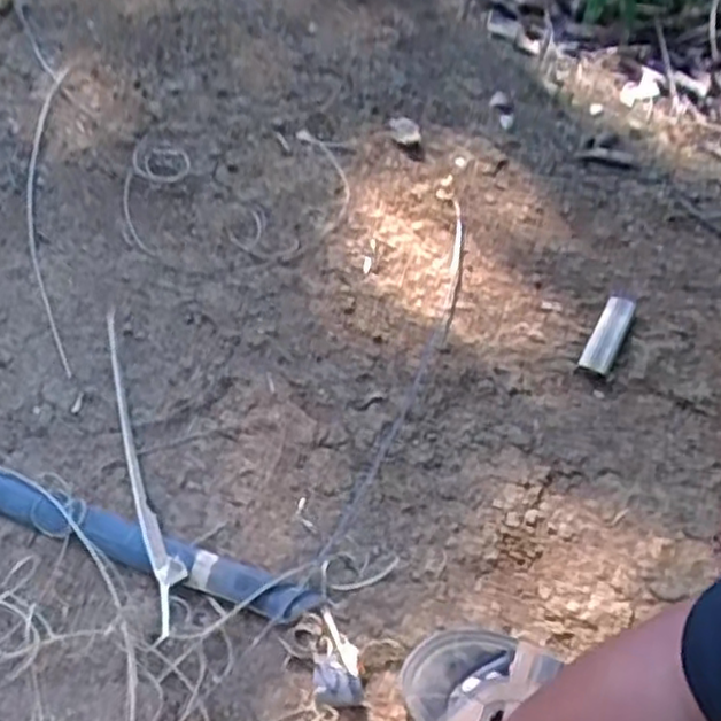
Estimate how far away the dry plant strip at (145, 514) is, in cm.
75.2
